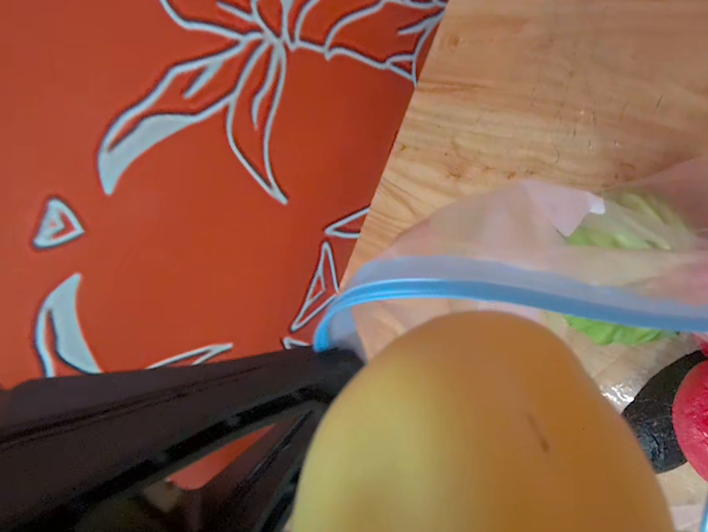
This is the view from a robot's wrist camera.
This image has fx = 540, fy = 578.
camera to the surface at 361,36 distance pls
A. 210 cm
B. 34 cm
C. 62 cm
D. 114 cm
C. 62 cm
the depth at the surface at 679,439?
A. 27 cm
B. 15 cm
A. 27 cm
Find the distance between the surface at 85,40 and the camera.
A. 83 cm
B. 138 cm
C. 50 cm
C. 50 cm
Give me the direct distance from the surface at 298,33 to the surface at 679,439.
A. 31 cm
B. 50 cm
B. 50 cm
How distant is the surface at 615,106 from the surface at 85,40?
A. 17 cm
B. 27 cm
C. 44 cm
C. 44 cm
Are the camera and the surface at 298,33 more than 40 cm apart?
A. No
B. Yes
B. Yes
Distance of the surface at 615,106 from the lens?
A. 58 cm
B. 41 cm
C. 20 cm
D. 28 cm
B. 41 cm
